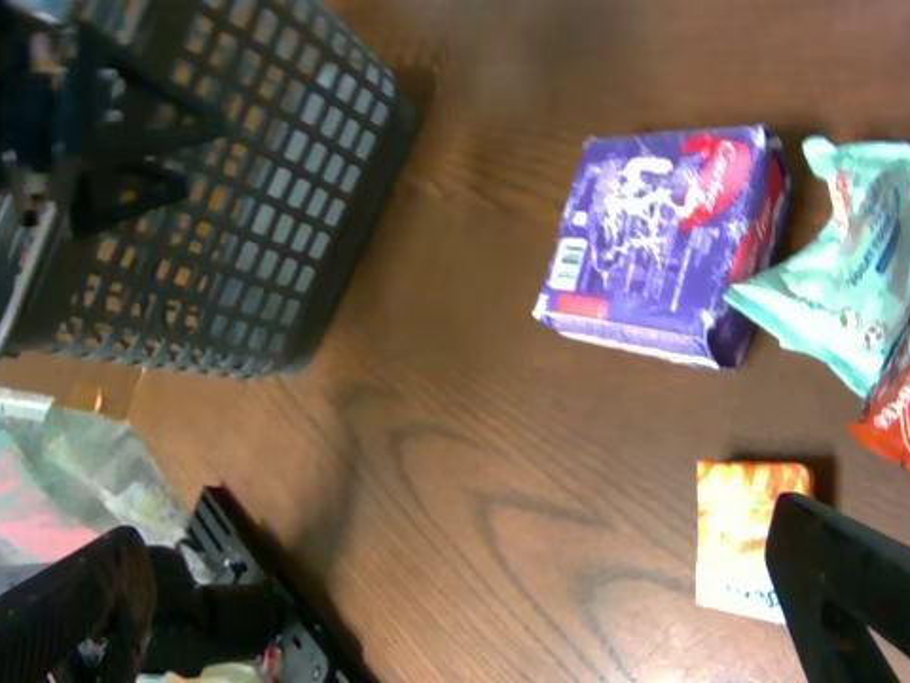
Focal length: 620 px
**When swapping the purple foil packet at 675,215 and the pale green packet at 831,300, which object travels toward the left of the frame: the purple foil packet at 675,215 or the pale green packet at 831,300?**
The pale green packet

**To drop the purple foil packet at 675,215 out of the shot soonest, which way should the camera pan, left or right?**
Left

